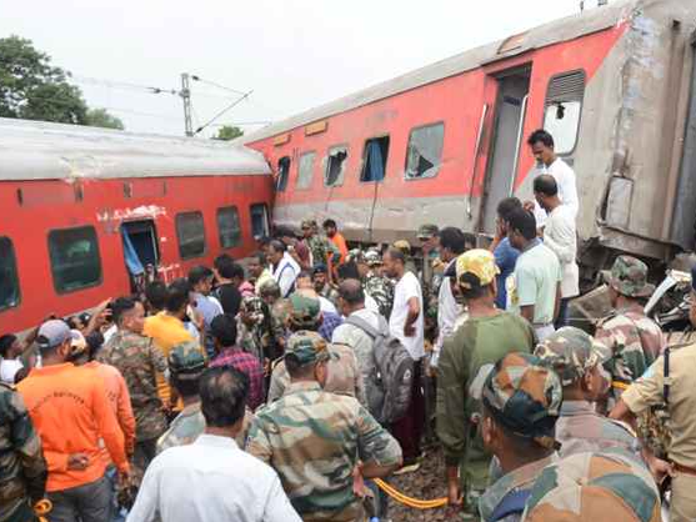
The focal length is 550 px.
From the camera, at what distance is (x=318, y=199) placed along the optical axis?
1112cm

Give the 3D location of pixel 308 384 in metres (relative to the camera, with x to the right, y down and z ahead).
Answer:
(-0.17, 0.55, 2.48)

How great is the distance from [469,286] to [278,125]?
36.5 feet

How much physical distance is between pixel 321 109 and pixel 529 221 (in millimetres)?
8233

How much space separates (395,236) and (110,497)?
5.68 meters

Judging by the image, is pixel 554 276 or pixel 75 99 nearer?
pixel 554 276

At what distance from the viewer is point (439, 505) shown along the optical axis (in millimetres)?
4120

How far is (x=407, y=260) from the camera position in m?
5.78

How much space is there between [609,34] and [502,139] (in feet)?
6.46

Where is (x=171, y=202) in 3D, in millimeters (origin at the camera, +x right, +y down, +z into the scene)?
(-2824, -936, 9167)

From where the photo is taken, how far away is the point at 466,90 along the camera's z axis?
6.99 metres

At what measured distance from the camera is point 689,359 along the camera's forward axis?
7.21 feet

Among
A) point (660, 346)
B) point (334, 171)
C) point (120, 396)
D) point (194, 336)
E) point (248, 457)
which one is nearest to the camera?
point (248, 457)

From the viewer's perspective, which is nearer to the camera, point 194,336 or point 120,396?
point 120,396

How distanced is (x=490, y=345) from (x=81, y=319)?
5602mm

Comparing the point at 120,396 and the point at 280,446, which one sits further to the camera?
the point at 120,396

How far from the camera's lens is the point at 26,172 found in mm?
6834

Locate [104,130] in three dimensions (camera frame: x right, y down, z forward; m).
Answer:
(-4.12, -2.22, 9.74)

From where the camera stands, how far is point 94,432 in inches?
133

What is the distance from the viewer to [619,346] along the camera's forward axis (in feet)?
9.64

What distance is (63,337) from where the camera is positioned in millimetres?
3307

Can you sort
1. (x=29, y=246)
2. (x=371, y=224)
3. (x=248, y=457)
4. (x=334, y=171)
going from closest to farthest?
(x=248, y=457) < (x=29, y=246) < (x=371, y=224) < (x=334, y=171)

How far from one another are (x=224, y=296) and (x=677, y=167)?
15.3 feet
